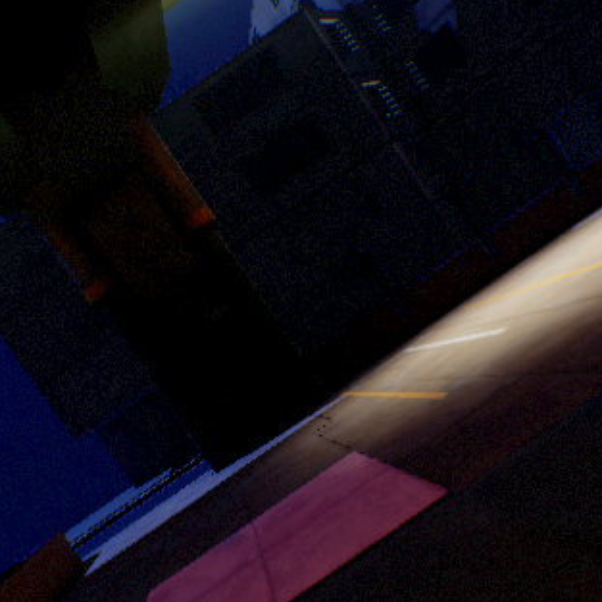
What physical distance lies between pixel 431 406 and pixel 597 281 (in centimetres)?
262

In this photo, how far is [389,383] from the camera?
1024 centimetres

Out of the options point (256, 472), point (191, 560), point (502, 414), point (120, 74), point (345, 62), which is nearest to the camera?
point (502, 414)

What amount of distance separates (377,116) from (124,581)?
2223 cm

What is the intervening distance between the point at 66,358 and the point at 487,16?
827 inches

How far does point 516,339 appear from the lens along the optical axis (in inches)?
304

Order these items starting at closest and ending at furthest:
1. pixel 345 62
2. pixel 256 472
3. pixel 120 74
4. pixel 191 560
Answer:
pixel 191 560
pixel 256 472
pixel 120 74
pixel 345 62

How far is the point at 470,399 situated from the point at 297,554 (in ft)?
8.23

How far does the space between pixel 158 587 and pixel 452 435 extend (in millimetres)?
3829

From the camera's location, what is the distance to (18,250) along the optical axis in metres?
23.6

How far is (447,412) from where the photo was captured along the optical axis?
6.44 meters

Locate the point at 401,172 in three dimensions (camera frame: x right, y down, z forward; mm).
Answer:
(3667, -4673, 26180)

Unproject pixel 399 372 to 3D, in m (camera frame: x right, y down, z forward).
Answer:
(1.61, 1.29, 10.75)

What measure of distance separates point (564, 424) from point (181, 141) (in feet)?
74.8

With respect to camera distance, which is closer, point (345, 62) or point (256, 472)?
point (256, 472)

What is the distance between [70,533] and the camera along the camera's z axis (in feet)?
89.9

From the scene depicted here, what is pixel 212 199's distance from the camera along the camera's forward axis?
81.9ft

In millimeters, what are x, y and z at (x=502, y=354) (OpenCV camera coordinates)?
(2247, 689, 7389)

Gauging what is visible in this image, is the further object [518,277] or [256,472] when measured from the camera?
[518,277]

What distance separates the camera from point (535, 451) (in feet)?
13.8

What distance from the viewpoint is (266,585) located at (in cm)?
466

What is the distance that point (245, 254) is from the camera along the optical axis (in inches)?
978

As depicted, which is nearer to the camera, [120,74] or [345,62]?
[120,74]
